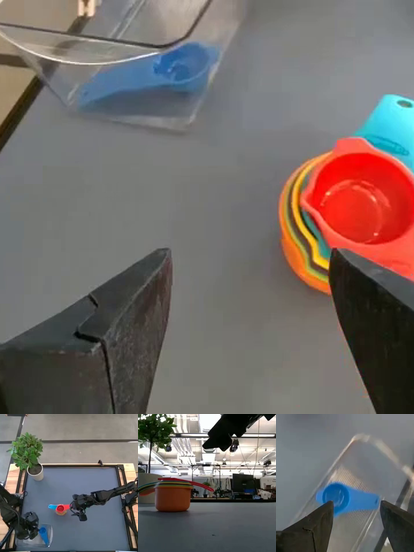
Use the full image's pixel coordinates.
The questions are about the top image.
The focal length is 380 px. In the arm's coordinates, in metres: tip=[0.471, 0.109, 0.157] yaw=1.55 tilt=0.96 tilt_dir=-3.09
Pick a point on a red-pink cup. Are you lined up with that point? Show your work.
Red-pink cup: pixel (361, 208)
Spot straight below the gripper: (265, 372)
Error right in the image ≈ 0.060 m
Error up in the image ≈ 0.076 m
Image right, in the arm's axes = (cos(yaw), sin(yaw)) = (cos(1.55), sin(1.55)) = (0.021, 1.000)
Image up, in the arm's axes = (-sin(yaw), cos(yaw)) = (-1.000, 0.021)
Move = error right × image right + error up × image up = 0.060 × (0.021, 1.000) + 0.076 × (-1.000, 0.021) = (-0.075, 0.062) m
Goal = tip + move = (0.471, 0.109) + (-0.075, 0.062) = (0.396, 0.171) m
Distance to move = √((-0.075)² + 0.062²) = 0.097 m
Lined up (within 0.02 m)? 0.097 ≥ 0.02, so no
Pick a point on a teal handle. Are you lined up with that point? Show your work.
Teal handle: pixel (397, 122)
Spot straight below the gripper: (265, 372)
Error right in the image ≈ 0.088 m
Error up in the image ≈ 0.129 m
Image right, in the arm's axes = (cos(yaw), sin(yaw)) = (cos(1.55), sin(1.55)) = (0.021, 1.000)
Image up, in the arm's axes = (-sin(yaw), cos(yaw)) = (-1.000, 0.021)
Move = error right × image right + error up × image up = 0.088 × (0.021, 1.000) + 0.129 × (-1.000, 0.021) = (-0.127, 0.091) m
Goal = tip + move = (0.471, 0.109) + (-0.127, 0.091) = (0.344, 0.200) m
Distance to move = √((-0.127)² + 0.091²) = 0.156 m
Lined up (within 0.02 m)? 0.156 ≥ 0.02, so no
